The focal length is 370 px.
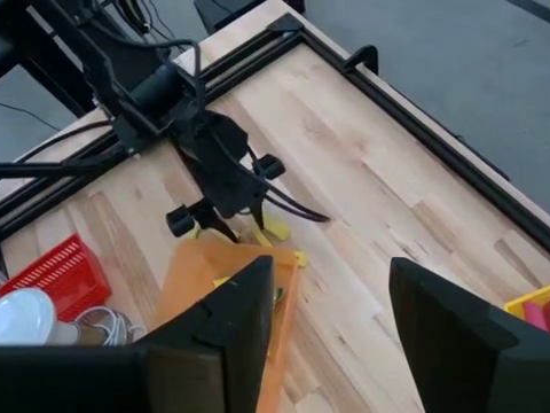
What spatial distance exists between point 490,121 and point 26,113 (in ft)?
7.952

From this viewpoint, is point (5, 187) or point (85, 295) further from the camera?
point (5, 187)

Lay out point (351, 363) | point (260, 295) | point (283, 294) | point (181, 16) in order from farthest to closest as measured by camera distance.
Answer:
1. point (181, 16)
2. point (283, 294)
3. point (351, 363)
4. point (260, 295)

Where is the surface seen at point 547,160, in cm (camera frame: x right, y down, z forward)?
(109.9, -18.7, 142.6)

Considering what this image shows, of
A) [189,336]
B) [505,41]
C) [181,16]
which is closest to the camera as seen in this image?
[189,336]

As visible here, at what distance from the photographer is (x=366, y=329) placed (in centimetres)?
50.3

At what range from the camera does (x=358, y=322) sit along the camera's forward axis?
50.9 cm

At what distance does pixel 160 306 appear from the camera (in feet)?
1.787

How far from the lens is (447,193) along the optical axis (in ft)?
1.841

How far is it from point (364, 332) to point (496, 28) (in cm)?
193.3

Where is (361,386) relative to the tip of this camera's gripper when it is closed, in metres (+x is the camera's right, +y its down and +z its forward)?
(0.095, 0.214, 0.365)

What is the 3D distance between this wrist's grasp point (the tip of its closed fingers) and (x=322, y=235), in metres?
0.477

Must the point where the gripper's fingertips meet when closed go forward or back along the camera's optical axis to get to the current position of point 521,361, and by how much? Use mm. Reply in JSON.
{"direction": "back", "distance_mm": 58}

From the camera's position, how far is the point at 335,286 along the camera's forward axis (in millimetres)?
540

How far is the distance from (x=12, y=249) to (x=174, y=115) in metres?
0.497

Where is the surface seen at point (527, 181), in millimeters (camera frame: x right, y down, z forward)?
(1001, -97, 1405)

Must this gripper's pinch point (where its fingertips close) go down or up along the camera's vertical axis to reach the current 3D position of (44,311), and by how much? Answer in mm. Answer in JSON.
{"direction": "down", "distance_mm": 104}

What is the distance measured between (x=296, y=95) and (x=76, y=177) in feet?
1.492

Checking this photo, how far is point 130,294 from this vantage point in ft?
2.023

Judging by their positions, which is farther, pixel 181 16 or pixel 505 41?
pixel 181 16

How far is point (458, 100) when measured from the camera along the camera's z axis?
5.410 ft

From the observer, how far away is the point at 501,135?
1.520m

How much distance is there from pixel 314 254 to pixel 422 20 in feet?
6.099

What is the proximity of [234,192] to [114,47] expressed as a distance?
0.692 ft

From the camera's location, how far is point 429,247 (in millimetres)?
531

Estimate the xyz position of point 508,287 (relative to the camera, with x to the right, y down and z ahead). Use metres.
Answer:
(0.315, 0.109, 0.480)

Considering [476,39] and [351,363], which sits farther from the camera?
[476,39]
